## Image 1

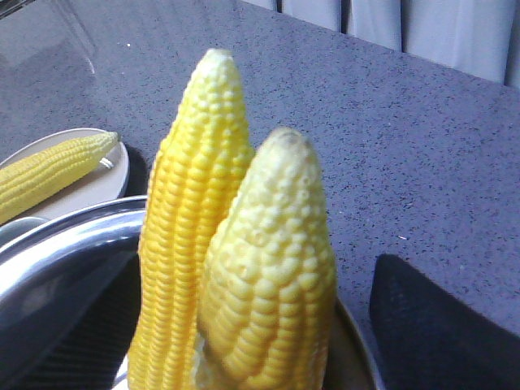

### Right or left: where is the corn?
left

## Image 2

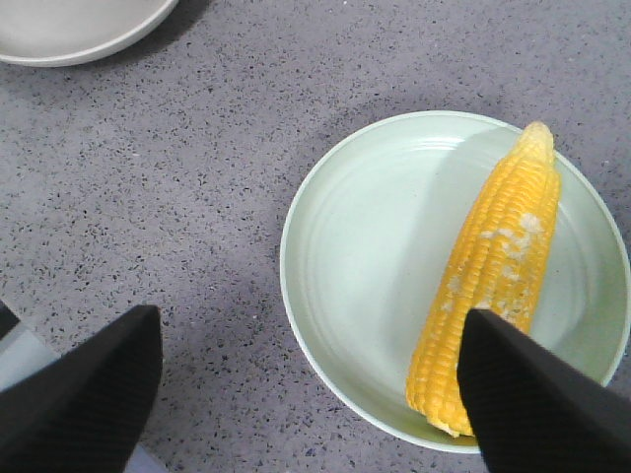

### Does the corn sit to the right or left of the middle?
right

